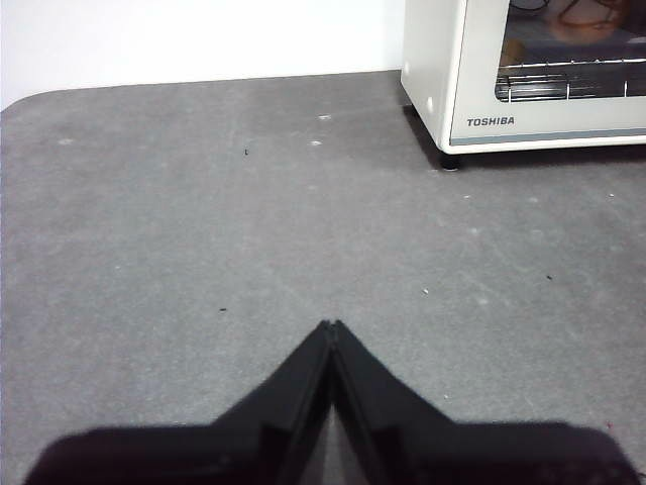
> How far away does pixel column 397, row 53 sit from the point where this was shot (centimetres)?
71.8 cm
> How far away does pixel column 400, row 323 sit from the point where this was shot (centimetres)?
27.9 cm
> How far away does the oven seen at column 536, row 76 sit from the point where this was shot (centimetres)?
37.5 cm
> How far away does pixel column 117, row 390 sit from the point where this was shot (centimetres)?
24.8 cm
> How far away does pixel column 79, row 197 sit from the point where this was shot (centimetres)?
41.9 cm
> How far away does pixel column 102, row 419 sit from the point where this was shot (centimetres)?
23.4 cm
